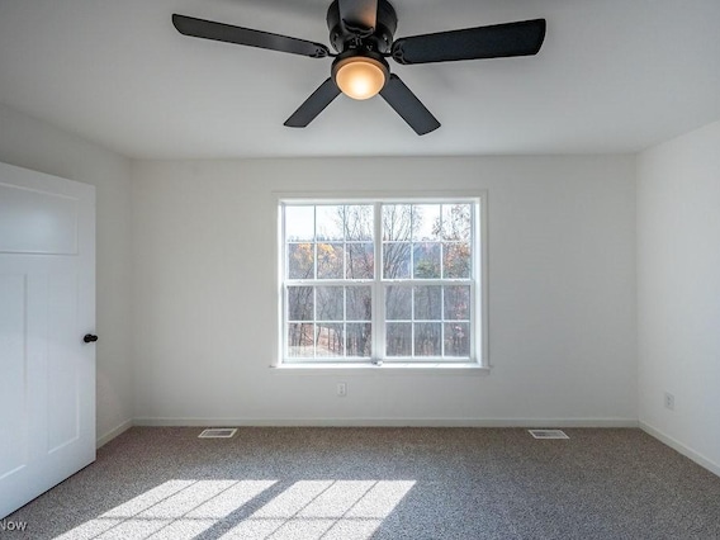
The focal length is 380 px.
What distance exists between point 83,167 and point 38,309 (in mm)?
1162

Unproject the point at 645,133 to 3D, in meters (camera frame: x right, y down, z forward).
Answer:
(2.12, -1.01, 2.81)

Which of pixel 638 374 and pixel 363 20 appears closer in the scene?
pixel 363 20

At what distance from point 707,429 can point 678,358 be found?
1.64ft

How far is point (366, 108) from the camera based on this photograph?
2.37 m

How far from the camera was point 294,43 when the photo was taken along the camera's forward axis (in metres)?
1.41

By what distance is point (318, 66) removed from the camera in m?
1.90

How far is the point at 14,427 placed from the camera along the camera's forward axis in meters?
2.19

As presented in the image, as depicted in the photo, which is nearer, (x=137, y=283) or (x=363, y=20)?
(x=363, y=20)

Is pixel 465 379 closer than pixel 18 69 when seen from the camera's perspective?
No

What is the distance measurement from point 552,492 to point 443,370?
3.89 ft

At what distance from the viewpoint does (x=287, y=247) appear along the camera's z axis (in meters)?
3.54

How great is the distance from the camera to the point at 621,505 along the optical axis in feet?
7.22

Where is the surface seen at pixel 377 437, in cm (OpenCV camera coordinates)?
(14, 137, 311)

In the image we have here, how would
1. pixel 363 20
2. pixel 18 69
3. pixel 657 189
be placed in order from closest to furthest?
pixel 363 20
pixel 18 69
pixel 657 189

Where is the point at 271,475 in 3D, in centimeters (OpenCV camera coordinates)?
(-59, 138, 256)

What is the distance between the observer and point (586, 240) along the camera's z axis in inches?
130

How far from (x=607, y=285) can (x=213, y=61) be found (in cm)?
340

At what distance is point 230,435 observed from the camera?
3179 mm

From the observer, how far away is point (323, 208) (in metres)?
3.55

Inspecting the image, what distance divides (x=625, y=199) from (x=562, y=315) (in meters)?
1.14

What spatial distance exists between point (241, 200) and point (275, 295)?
0.90 meters

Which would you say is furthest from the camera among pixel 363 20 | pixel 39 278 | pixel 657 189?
pixel 657 189
